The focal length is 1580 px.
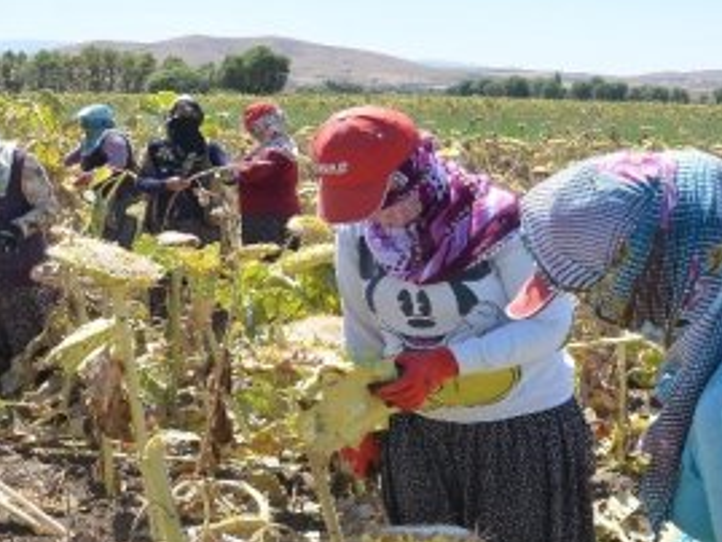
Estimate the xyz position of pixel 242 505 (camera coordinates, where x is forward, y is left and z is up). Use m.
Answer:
(4.32, 0.32, -0.64)

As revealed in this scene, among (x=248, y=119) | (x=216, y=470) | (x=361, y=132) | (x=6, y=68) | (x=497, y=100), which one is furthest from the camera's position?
(x=497, y=100)

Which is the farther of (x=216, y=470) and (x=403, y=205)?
(x=216, y=470)

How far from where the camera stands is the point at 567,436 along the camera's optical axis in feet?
8.89

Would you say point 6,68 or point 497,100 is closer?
point 6,68

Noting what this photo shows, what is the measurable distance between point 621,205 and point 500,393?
104 centimetres

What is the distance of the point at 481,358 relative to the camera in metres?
2.40

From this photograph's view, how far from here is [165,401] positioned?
190 inches

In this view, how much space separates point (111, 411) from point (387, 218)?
1.58 meters

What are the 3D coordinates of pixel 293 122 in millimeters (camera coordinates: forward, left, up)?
(29265, 1228, 2733)

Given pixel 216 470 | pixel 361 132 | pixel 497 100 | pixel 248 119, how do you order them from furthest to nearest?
pixel 497 100, pixel 248 119, pixel 216 470, pixel 361 132

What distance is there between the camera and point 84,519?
4386mm

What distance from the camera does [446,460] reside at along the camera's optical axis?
2727mm

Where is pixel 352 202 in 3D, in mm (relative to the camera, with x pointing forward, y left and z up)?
(2494, 12, 107)

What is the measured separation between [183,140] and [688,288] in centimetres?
534

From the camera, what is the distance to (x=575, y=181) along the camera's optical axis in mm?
1616

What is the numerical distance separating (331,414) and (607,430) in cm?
349

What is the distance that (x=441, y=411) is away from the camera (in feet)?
8.80

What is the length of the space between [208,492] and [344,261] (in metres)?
0.52

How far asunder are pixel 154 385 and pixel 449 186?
236 cm

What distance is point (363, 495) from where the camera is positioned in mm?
4357

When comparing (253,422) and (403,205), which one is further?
(253,422)

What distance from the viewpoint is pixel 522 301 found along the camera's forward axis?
2.30m
